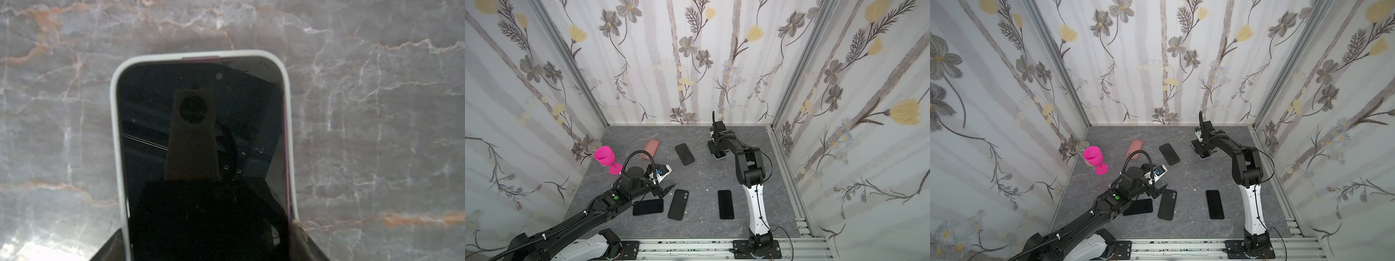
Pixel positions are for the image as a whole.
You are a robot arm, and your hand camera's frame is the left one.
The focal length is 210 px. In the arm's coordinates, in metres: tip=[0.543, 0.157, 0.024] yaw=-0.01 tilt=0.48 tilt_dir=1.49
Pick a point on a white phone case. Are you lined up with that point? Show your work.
White phone case: at (148, 57)
Going straight down, the gripper lands at: (206, 241)
Offset right in the image ≈ -0.024 m
Offset up in the image ≈ 0.077 m
Image right, in the arm's axes = (cos(yaw), sin(yaw)) = (cos(-0.01), sin(-0.01)) = (1.000, -0.010)
Image up, in the arm's axes = (-sin(yaw), cos(yaw)) = (0.010, 1.000)
Move = offset right × image right + offset up × image up = -0.024 × (1.000, -0.010) + 0.077 × (0.010, 1.000) = (-0.023, 0.077) m
Goal = tip + move = (0.543, 0.157) + (-0.023, 0.077) = (0.520, 0.234) m
Length of the move = √((-0.023)² + 0.077²) = 0.080 m
Lined up (within 0.02 m)? 0.080 ≥ 0.02, so no
